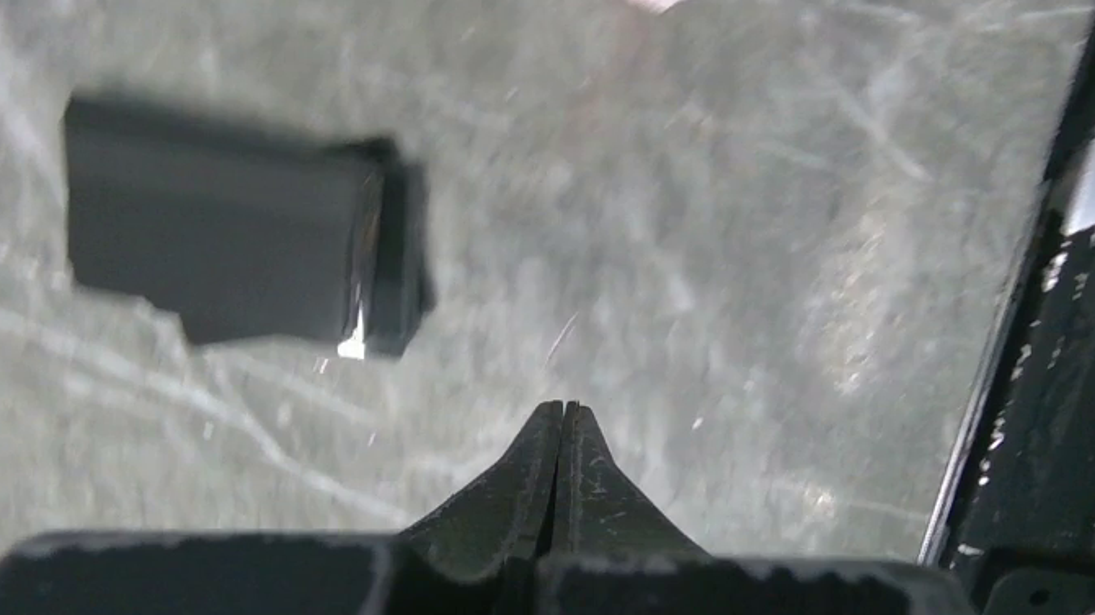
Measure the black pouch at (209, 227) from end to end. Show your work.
Real span ~ 10.6 cm
Edges: (67, 204), (425, 262)
Span in the image = sqrt((425 - 67)**2 + (262 - 204)**2) = 363 px
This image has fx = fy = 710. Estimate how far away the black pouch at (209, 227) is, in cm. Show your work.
Depth = focal length * real span / span in the image = 710 * 10.6 / 363 = 20.7 cm
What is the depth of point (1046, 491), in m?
0.221
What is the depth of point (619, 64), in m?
0.196
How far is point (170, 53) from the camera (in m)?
0.204
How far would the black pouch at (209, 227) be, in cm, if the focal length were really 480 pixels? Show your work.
Depth = focal length * real span / span in the image = 480 * 10.6 / 363 = 14.0 cm
